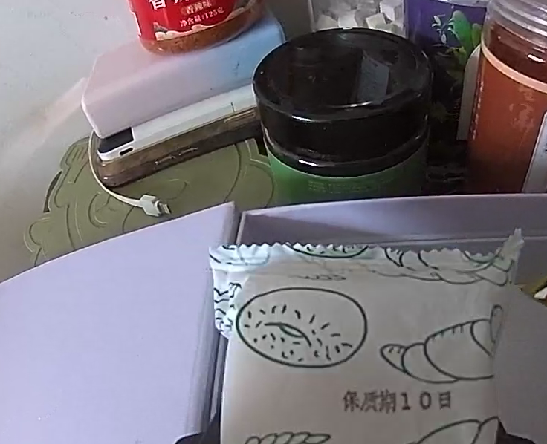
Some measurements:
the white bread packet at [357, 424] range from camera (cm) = 8
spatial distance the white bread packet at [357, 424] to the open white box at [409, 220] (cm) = 9
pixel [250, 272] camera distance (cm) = 11
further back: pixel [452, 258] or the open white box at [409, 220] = open white box at [409, 220]
